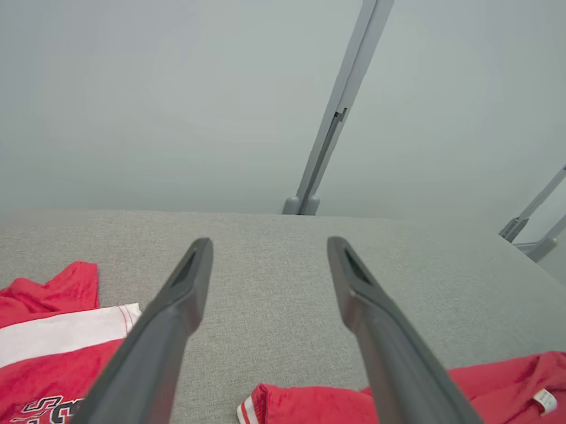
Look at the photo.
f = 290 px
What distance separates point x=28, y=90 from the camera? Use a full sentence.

The camera depth at point x=28, y=90 is 0.500 metres.

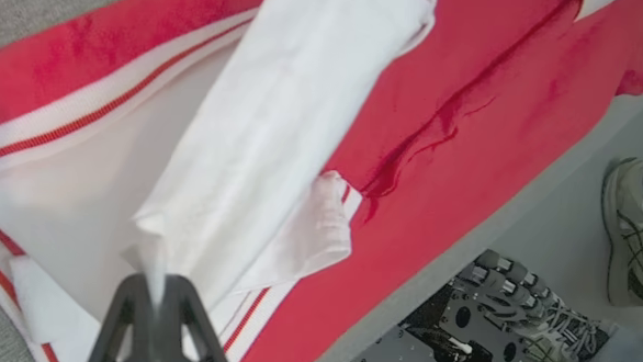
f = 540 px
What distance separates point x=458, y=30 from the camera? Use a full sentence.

The camera depth at point x=458, y=30 is 0.291 metres.

